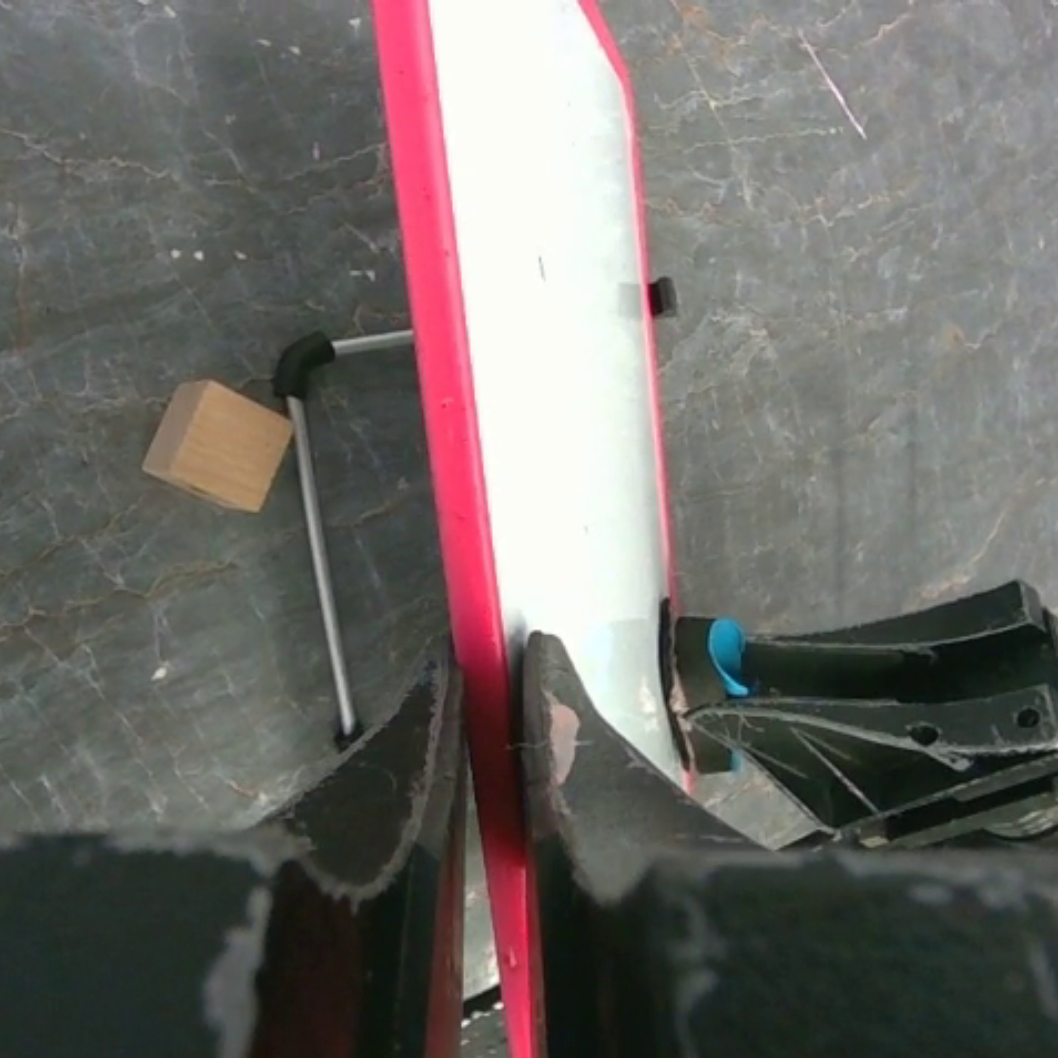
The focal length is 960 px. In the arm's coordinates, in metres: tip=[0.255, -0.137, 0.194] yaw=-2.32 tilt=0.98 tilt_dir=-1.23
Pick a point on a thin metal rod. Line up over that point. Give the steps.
Thin metal rod: at (316, 546)
Spot straight below the gripper: (159, 571)
Gap right in the picture ≈ 0.053 m
Gap up in the picture ≈ 0.005 m
Picture right, in the arm's axes = (cos(yaw), sin(yaw)) = (cos(-2.32), sin(-2.32)) = (-0.681, -0.732)
Picture up, in the arm's axes = (-sin(yaw), cos(yaw)) = (0.732, -0.681)
Move = gap right × picture right + gap up × picture up = 0.053 × (-0.681, -0.732) + 0.005 × (0.732, -0.681) = (-0.032, -0.042) m
Target = tip + move = (0.255, -0.137) + (-0.032, -0.042) = (0.223, -0.179) m
Length of the move = √((-0.032)² + (-0.042)²) = 0.053 m
Already lined up (within 0.02 m)? 0.053 ≥ 0.02, so no
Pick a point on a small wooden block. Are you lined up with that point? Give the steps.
Small wooden block: at (216, 444)
Spot straight below the gripper: (159, 571)
Gap right in the picture ≈ 0.008 m
Gap up in the picture ≈ 0.038 m
Picture right, in the arm's axes = (cos(yaw), sin(yaw)) = (cos(-2.32), sin(-2.32)) = (-0.681, -0.732)
Picture up, in the arm's axes = (-sin(yaw), cos(yaw)) = (0.732, -0.681)
Move = gap right × picture right + gap up × picture up = 0.008 × (-0.681, -0.732) + 0.038 × (0.732, -0.681) = (0.022, -0.032) m
Target = tip + move = (0.255, -0.137) + (0.022, -0.032) = (0.277, -0.169) m
Length of the move = √(0.022² + (-0.032)²) = 0.039 m
Lined up (within 0.02 m)? 0.039 ≥ 0.02, so no
